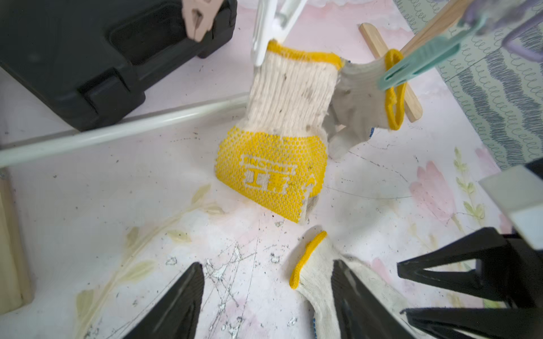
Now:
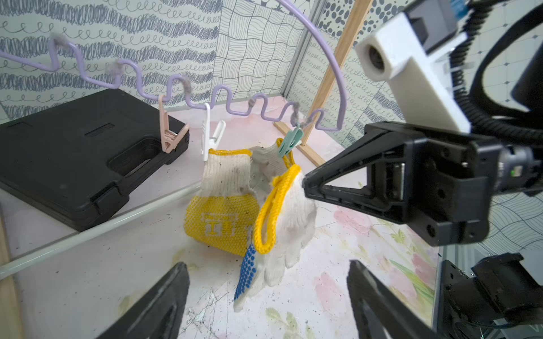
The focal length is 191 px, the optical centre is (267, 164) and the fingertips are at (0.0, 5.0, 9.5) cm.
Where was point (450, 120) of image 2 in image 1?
out of view
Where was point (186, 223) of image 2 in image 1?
[218, 164]
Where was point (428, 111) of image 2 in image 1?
out of view
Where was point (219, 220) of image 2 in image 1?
[266, 169]
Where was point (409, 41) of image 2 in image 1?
out of view
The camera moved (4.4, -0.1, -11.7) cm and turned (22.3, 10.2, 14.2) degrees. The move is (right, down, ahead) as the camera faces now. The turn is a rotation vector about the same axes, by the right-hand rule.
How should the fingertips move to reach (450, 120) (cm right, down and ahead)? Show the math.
In image 1: out of view, so can't triangulate
Depth by eye ≈ 12.6 cm
Right of the camera = (x − centre x) × depth / focal length = (450 − 267) × 12.6 / 191 = 12.1 cm
Down from the camera = (y − centre y) × depth / focal length = (120 − 164) × 12.6 / 191 = -2.9 cm
From the fingertips = (right, down, depth) − fingertips = (12.1, -2.9, 12.6) − (0.0, 5.0, 9.5) = (12.1, -7.9, 3.1) cm
If I closed now, would that point be between the fingertips? no
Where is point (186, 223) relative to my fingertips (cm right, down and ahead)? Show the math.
In image 1: (218, 164)
Lens distortion: small, but non-square pixels can throw off triangulation
Depth by eye ≈ 27.6 cm
Right of the camera ≈ -11.7 cm
Down from the camera ≈ 7.9 cm
From the fingertips = (right, down, depth) − fingertips = (-11.7, 7.9, 27.6) − (0.0, 5.0, 9.5) = (-11.7, 2.9, 18.1) cm
If I closed now, would that point be between the fingertips? no
